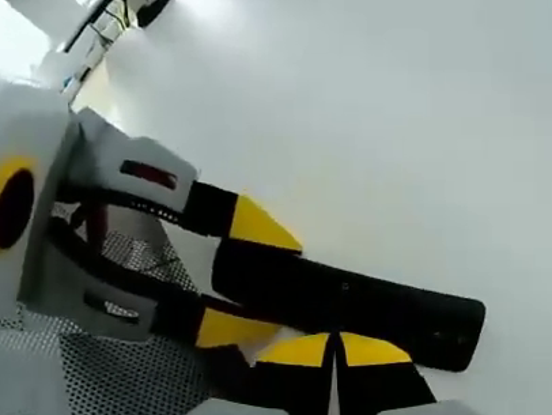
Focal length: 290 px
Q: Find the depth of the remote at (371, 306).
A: 0.125 metres, roughly.
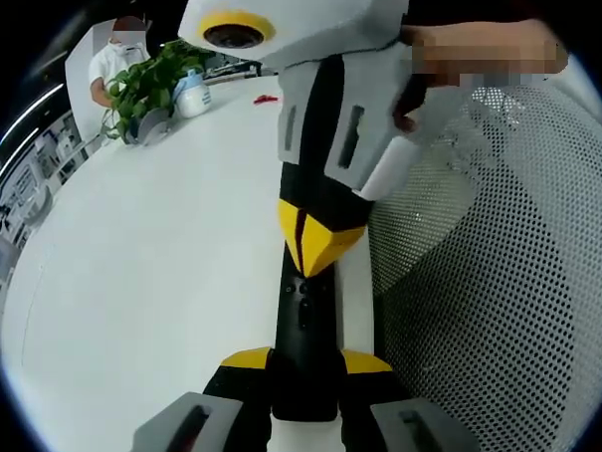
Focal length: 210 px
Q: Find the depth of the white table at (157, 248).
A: 0.180 metres, roughly.
